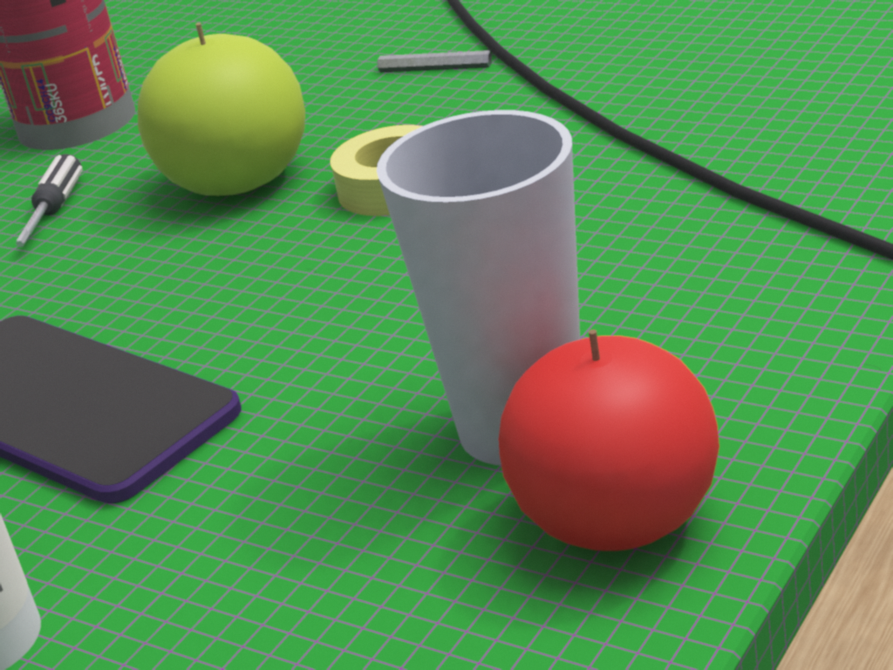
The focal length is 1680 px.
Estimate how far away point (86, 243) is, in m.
0.801
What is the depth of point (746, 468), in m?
0.573
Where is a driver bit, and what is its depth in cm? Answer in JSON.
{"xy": [434, 61], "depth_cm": 90.4}
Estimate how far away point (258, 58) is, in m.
0.786
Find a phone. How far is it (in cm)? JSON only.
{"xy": [99, 411], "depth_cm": 65.6}
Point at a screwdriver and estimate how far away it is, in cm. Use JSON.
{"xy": [52, 191], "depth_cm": 82.6}
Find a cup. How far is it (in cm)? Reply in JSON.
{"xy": [487, 253], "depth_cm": 54.0}
